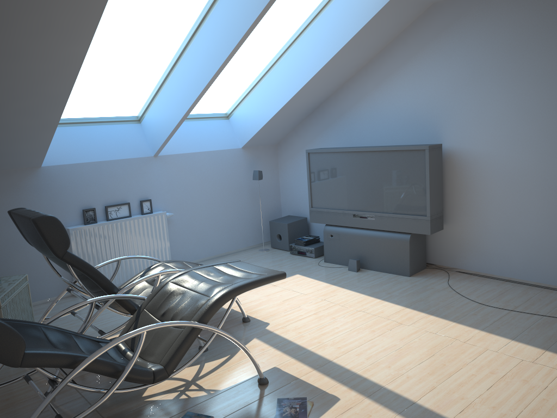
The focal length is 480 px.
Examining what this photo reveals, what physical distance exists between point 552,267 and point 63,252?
4.35m

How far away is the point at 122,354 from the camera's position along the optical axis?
3.16 metres

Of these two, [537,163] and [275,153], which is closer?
[537,163]

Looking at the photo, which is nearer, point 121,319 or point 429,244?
point 121,319

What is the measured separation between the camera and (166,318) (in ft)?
10.6

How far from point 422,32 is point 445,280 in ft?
8.91

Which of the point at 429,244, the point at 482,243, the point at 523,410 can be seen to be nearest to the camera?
the point at 523,410

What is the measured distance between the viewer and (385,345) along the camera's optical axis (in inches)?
148

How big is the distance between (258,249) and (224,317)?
4041 mm

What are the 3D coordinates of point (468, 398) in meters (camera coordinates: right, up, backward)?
(1.17, -1.16, -2.97)

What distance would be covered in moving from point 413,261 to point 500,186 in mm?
1213

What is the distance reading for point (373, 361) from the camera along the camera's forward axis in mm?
3510

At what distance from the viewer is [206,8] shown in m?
4.72

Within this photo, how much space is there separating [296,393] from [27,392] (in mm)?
1920

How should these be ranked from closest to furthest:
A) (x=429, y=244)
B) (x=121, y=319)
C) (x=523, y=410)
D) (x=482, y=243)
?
(x=523, y=410) < (x=121, y=319) < (x=482, y=243) < (x=429, y=244)

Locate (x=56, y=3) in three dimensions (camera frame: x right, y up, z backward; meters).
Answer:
(-1.48, 1.38, -3.23)

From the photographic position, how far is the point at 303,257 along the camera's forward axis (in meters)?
6.53

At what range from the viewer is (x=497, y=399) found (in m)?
2.93

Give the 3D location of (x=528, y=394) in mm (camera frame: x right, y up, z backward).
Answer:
(1535, -1139, -2957)

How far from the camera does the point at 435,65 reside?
17.2ft

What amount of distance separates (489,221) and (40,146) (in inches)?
184

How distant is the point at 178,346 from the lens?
291cm
